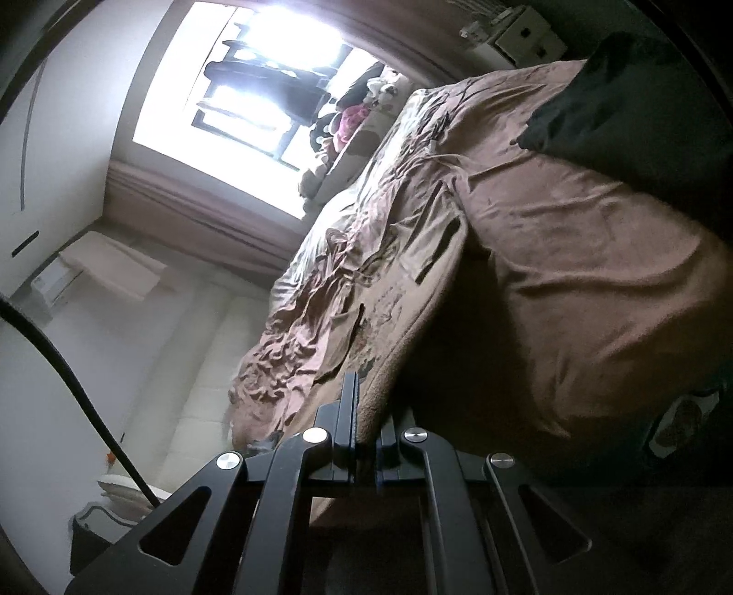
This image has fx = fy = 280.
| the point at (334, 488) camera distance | 7 cm. |
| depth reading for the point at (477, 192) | 43 cm. |
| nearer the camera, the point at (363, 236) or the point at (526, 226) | The point at (526, 226). |
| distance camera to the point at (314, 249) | 133 cm. |
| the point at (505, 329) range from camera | 27 cm. |
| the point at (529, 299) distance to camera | 25 cm. |
